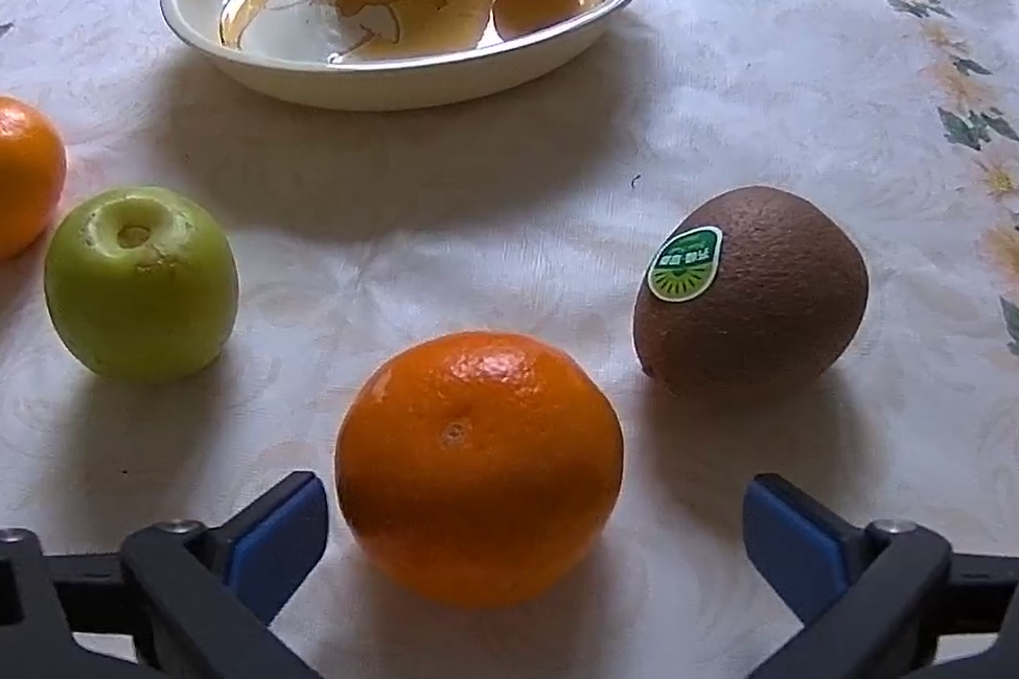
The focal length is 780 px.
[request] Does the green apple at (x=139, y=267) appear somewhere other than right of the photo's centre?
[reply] yes
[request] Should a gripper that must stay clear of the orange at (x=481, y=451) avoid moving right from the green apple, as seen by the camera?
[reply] yes
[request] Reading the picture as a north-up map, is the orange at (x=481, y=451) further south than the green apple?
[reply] yes
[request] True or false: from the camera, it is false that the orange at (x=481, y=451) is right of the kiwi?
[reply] true
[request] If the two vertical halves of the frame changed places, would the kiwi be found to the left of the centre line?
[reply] yes
